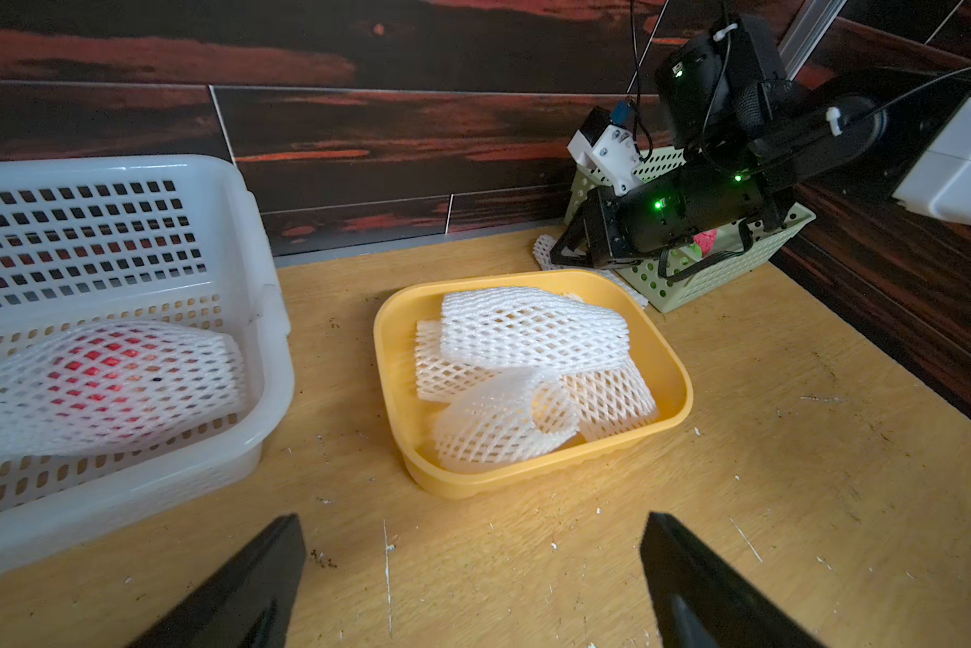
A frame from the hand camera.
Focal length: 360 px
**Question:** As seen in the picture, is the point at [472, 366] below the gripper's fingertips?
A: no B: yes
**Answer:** A

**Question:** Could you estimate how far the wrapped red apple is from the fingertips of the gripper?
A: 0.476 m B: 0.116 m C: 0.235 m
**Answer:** C

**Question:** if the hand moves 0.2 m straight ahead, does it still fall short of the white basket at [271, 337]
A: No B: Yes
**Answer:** A

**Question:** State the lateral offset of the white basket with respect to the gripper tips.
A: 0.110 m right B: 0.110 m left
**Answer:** B

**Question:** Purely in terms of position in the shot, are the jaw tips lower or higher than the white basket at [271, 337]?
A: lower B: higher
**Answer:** A

